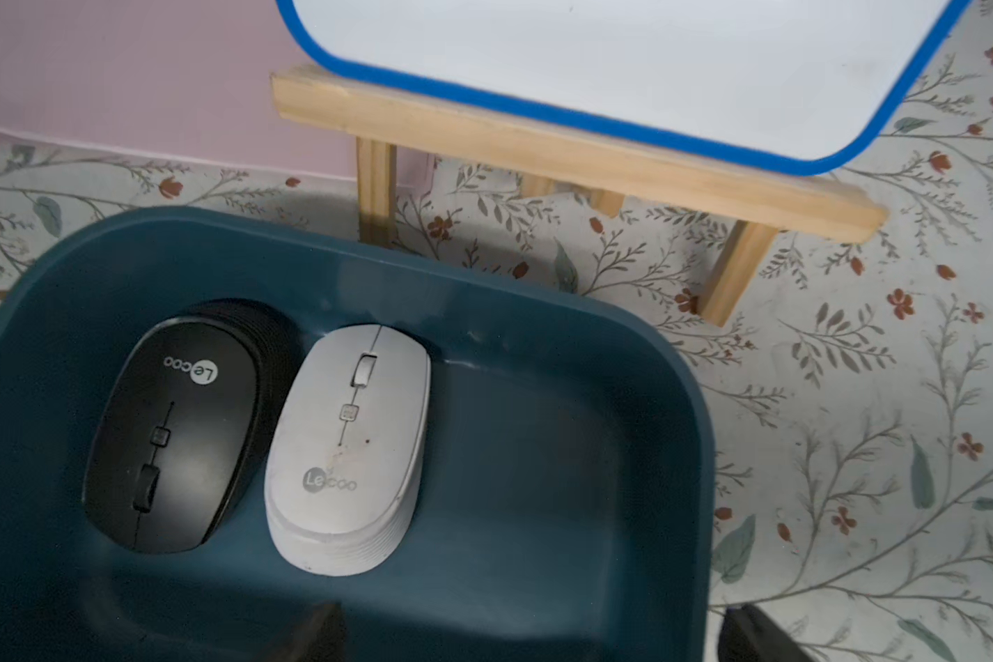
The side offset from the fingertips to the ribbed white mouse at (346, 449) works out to 3 in to the left.
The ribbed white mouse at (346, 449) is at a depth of 7 in.
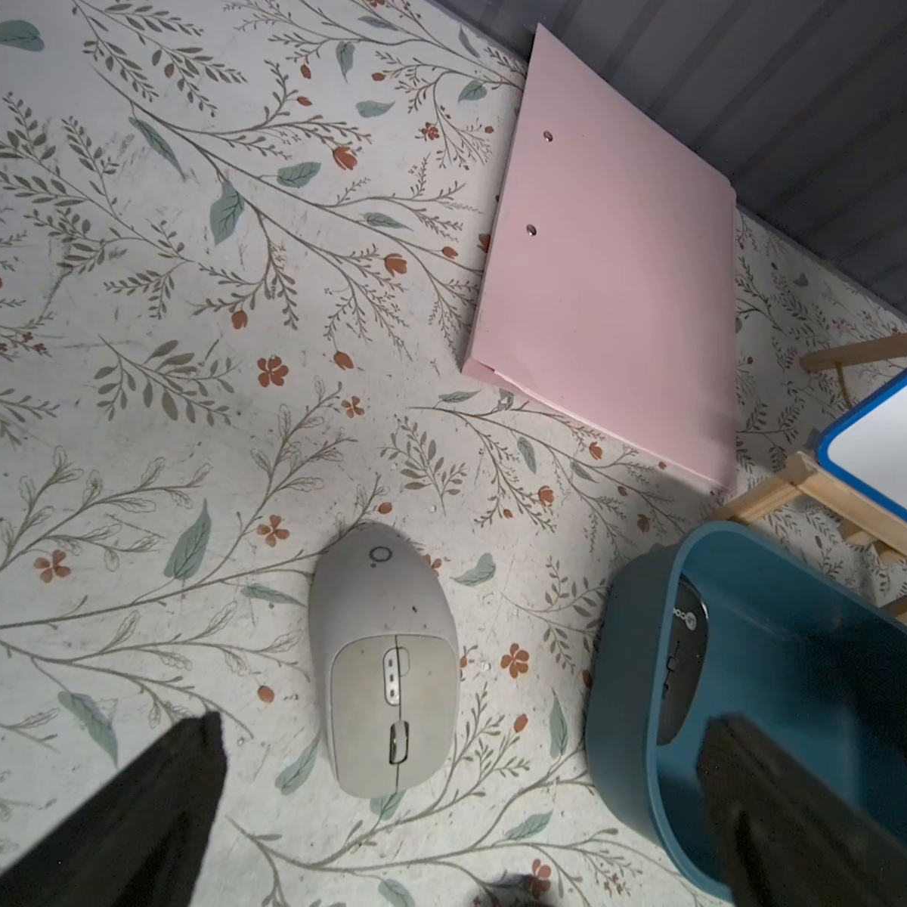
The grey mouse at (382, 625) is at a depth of 9 in.
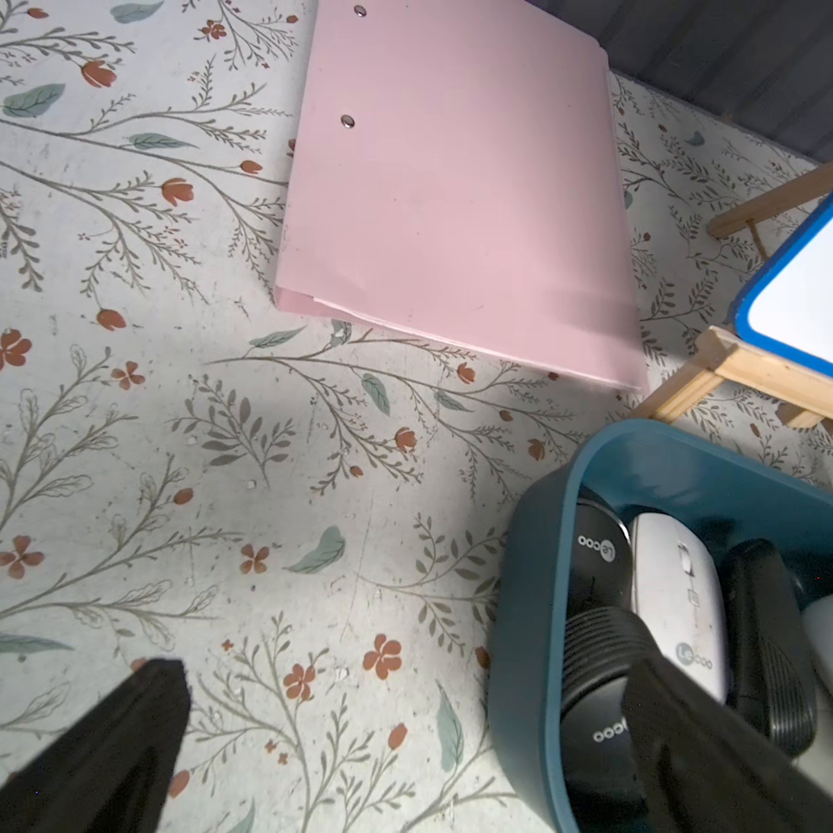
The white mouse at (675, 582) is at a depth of 9 in.
